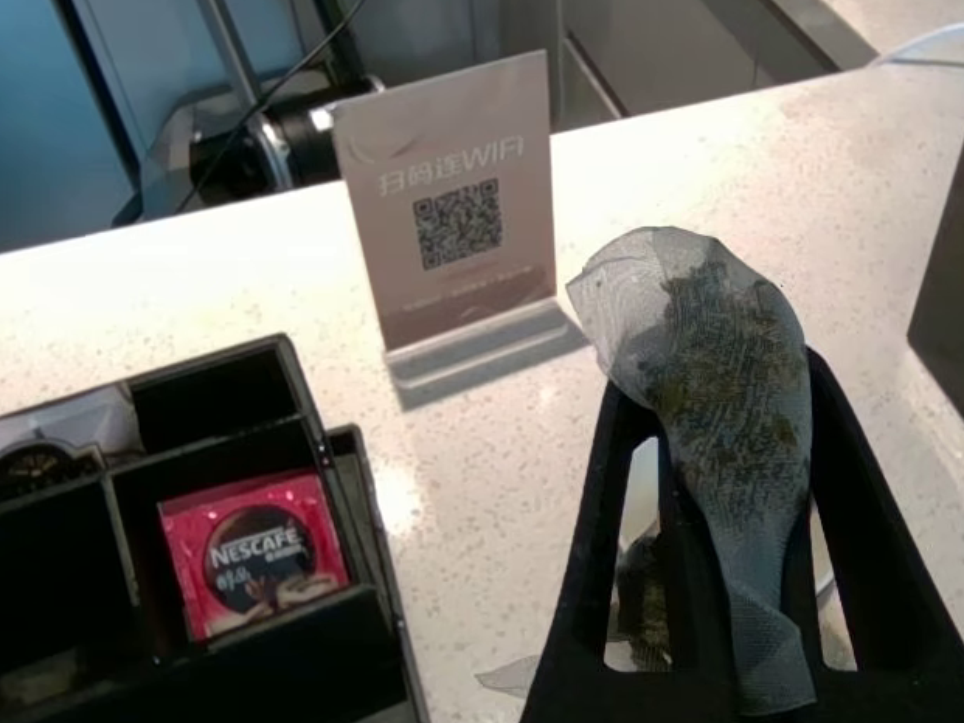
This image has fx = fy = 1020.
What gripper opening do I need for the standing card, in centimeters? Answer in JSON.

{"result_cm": 9.7}

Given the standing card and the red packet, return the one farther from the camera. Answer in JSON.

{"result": "standing card"}

